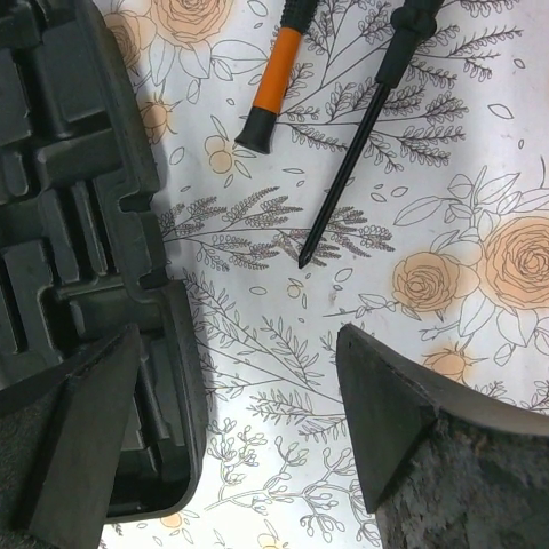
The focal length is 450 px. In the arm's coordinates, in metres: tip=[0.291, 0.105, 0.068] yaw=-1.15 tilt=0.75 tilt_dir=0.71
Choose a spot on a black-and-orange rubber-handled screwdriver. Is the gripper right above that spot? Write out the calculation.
Black-and-orange rubber-handled screwdriver: pixel (286, 52)
Spot straight below the gripper: (272, 298)
Error right in the image ≈ 0.008 m
Error up in the image ≈ 0.104 m
Image right, in the arm's axes = (cos(yaw), sin(yaw)) = (cos(-1.15), sin(-1.15)) = (0.408, -0.913)
Image up, in the arm's axes = (-sin(yaw), cos(yaw)) = (0.913, 0.408)
Move = error right · image right + error up · image up = 0.008 · (0.408, -0.913) + 0.104 · (0.913, 0.408) = (0.098, 0.035) m
New position = tip + move = (0.291, 0.105) + (0.098, 0.035) = (0.389, 0.140) m
Distance to move = √(0.098² + 0.035²) = 0.104 m
Lined up (within 0.02 m)? 0.104 ≥ 0.02, so no
